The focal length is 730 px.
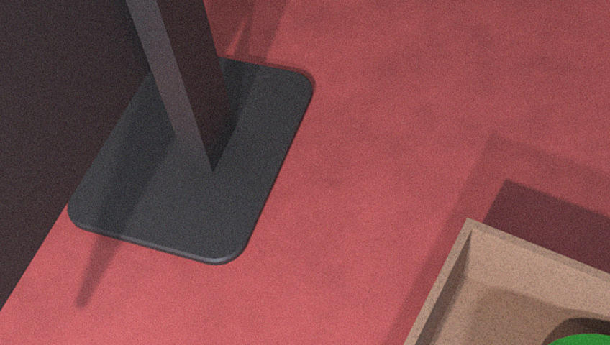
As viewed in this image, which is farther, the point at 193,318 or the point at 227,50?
the point at 227,50

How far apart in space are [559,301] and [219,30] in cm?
43.9

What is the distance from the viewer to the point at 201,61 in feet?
1.882

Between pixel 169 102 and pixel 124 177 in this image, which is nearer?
pixel 169 102

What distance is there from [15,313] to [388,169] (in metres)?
0.337

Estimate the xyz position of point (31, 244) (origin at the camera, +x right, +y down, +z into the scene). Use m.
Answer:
(-0.172, 0.045, 0.457)

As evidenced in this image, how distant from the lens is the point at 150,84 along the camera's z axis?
71.8cm

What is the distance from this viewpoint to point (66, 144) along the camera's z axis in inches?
18.49

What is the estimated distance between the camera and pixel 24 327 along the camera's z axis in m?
0.585

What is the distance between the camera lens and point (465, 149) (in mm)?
650

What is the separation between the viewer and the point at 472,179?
2.071 ft

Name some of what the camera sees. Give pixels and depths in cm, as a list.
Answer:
- monitor [142, 160]: 66.2 cm

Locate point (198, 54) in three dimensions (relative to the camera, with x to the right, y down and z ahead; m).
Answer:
(-0.083, -0.092, 0.565)

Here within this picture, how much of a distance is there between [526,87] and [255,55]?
269 mm

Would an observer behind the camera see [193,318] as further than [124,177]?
No

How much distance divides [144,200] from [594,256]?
14.88 inches

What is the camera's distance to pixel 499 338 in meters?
0.543

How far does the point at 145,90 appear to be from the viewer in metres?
0.713
